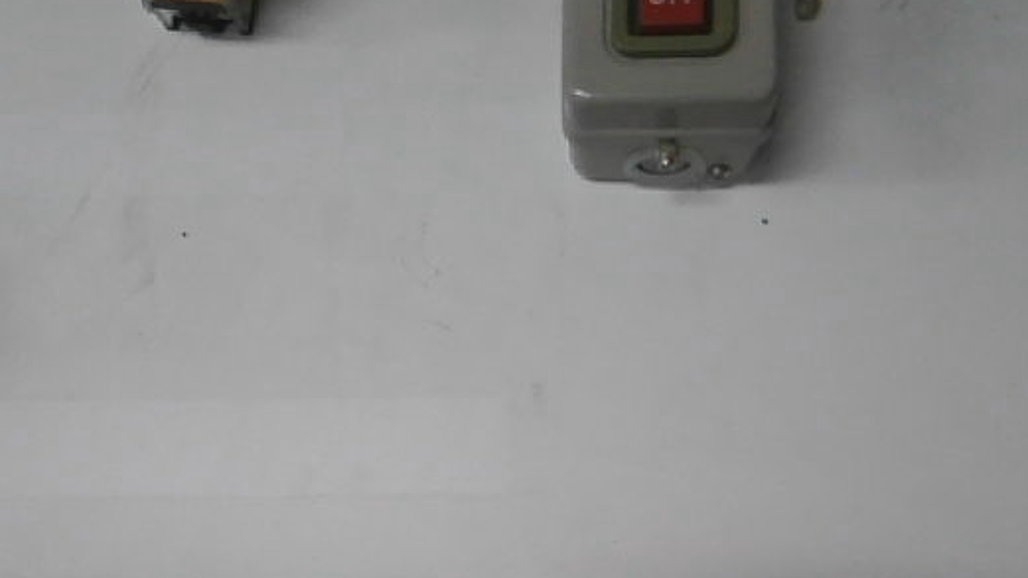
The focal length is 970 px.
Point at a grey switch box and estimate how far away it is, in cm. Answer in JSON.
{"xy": [671, 70], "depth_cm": 25.9}
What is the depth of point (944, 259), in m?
0.295
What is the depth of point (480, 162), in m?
0.310
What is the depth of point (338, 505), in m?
0.291
